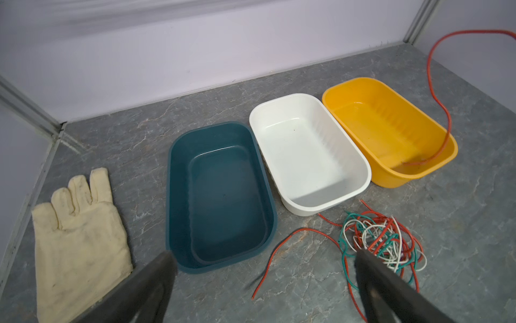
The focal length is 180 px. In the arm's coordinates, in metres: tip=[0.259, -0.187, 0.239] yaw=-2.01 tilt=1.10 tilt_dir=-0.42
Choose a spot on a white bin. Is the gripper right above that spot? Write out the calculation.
White bin: pixel (318, 165)
Spot straight below the gripper: (263, 289)
Offset right in the image ~ 0.118 m
Offset up in the image ~ 0.203 m
Image right, in the arm's axes = (cos(yaw), sin(yaw)) = (cos(-2.01), sin(-2.01)) = (-0.425, -0.905)
Image up, in the arm's axes = (-sin(yaw), cos(yaw)) = (0.905, -0.425)
Move = offset right * image right + offset up * image up = 0.118 * (-0.425, -0.905) + 0.203 * (0.905, -0.425) = (0.134, -0.193) m
Target = tip + move = (0.259, -0.187) + (0.134, -0.193) = (0.393, -0.380) m
Length of the move = sqrt(0.134**2 + (-0.193)**2) = 0.235 m
Lined up (within 0.02 m)? 0.235 >= 0.02, so no
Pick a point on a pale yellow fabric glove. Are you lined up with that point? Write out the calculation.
Pale yellow fabric glove: pixel (83, 256)
Spot straight below the gripper: (263, 289)
Offset right in the image ~ -0.305 m
Offset up in the image ~ 0.045 m
Image right, in the arm's axes = (cos(yaw), sin(yaw)) = (cos(-2.01), sin(-2.01)) = (-0.425, -0.905)
Image up, in the arm's axes = (-sin(yaw), cos(yaw)) = (0.905, -0.425)
Move = offset right * image right + offset up * image up = -0.305 * (-0.425, -0.905) + 0.045 * (0.905, -0.425) = (0.170, 0.257) m
Target = tip + move = (0.259, -0.187) + (0.170, 0.257) = (0.429, 0.070) m
Length of the move = sqrt(0.170**2 + 0.257**2) = 0.308 m
Lined up (within 0.02 m)? 0.308 >= 0.02, so no
